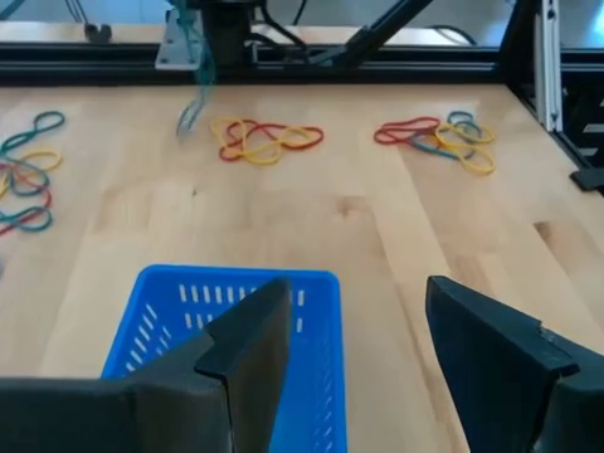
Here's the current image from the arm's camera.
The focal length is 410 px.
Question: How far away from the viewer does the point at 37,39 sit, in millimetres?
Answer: Around 531 millimetres.

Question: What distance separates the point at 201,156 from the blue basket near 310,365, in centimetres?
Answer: Roughly 23.4 centimetres in a straight line.

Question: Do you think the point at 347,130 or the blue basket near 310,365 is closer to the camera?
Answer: The blue basket near 310,365, it seems.

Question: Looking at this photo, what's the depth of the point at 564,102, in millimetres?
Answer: It's 553 millimetres away.

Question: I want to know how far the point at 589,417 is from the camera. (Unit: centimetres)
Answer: Looks like 4.9 centimetres.

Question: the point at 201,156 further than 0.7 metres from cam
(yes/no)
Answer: No

